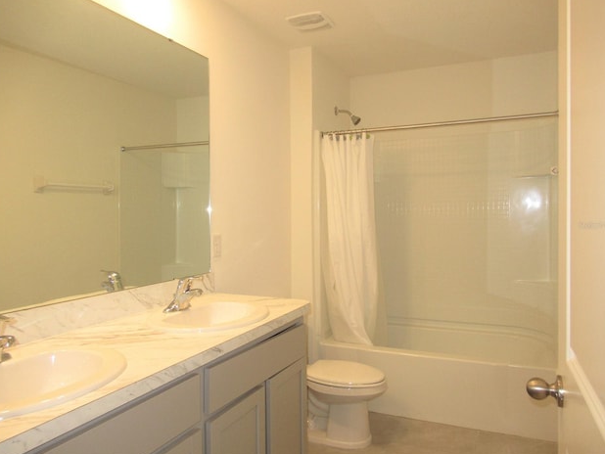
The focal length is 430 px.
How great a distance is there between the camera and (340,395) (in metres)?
2.28

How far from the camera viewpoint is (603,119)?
59 centimetres

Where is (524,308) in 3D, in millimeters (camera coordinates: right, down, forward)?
(1642, 605, 3151)

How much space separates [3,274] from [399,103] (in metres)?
3.15

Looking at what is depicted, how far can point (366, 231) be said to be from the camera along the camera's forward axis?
2.90 meters

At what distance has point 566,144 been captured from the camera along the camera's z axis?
884 mm

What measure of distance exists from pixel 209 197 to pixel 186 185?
152 mm

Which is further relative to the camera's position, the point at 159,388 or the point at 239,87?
the point at 239,87

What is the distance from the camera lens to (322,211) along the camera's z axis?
3.04 meters

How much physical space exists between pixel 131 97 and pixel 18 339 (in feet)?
3.29

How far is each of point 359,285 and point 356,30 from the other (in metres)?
1.66

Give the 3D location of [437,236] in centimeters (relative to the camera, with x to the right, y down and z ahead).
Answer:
(109, 7, 343)

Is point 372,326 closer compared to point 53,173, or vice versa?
point 53,173

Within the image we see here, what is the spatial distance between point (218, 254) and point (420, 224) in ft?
6.21

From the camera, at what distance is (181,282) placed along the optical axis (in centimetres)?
180

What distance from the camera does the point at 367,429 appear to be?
2433mm

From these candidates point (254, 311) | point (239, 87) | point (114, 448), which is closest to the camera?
point (114, 448)

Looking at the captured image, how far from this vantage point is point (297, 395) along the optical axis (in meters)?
1.76

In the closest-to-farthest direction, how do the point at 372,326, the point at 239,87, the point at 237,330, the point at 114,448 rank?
the point at 114,448 < the point at 237,330 < the point at 239,87 < the point at 372,326

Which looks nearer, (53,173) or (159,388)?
(159,388)

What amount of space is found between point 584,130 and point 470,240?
109 inches

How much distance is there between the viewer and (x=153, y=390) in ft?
3.51

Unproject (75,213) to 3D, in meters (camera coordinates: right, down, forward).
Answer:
(-0.79, -0.05, 1.49)
